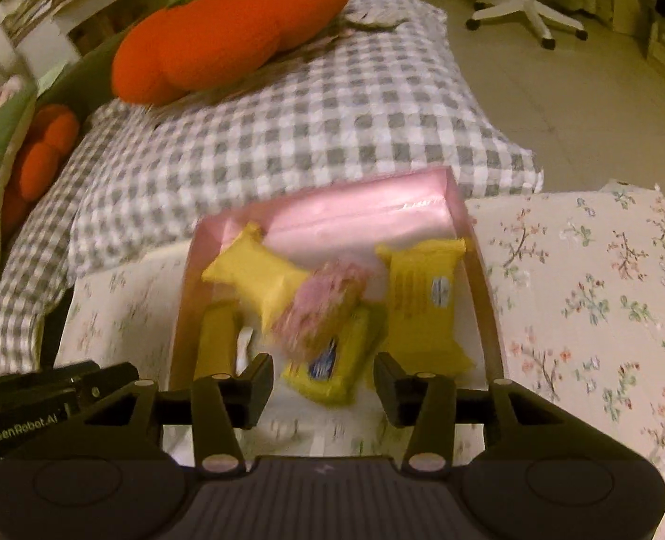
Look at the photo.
Would you say the surface at (516, 76) sits under 39 centimeters away from the camera?
Answer:
no
Let me know the depth of the surface at (292, 32). I need it in centimetres.
Answer:
33.2 centimeters
Guess how far the surface at (602, 151) is from the lens. I need it in centimetres.
Answer:
73.3 centimeters
the camera and the surface at (296, 116) less than 20 centimeters apart?
Answer:
no
How far is the surface at (516, 76) located from the surface at (175, 169)? I need it in centimetres.
Answer:
116.6 centimeters
Camera distance of the surface at (113, 341)? I need it in centimetres.
Answer:
33.9 centimeters
Determine the distance from the surface at (292, 32) to the surface at (296, 116). I need it in centimetres.
Answer:
11.4 centimeters
